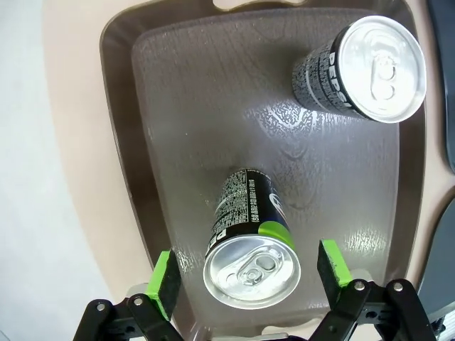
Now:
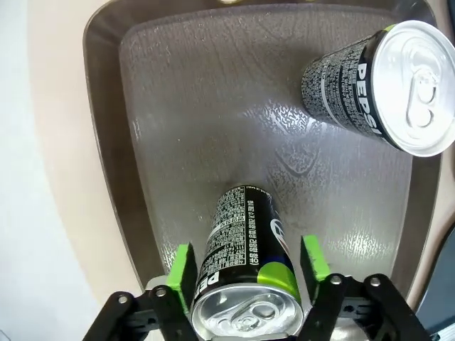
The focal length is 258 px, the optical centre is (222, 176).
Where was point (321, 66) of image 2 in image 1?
[306, 60]
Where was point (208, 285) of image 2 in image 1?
[217, 240]
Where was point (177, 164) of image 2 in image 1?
[186, 152]
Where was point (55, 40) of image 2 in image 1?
[71, 46]
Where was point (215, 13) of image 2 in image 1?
[215, 19]
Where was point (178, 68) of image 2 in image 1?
[184, 68]
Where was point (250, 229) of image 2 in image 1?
[251, 198]
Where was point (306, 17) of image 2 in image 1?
[294, 20]
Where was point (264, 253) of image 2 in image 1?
[264, 215]
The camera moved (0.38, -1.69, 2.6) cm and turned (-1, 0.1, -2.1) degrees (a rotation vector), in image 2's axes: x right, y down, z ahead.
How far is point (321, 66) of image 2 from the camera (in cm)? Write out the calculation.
Match in image 1: (306, 60)
Lens distortion: too large to triangulate
Depth ≈ 14.2 cm
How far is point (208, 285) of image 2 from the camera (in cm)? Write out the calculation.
Match in image 1: (217, 240)
Lens distortion: too large to triangulate
Depth ≈ 11.1 cm
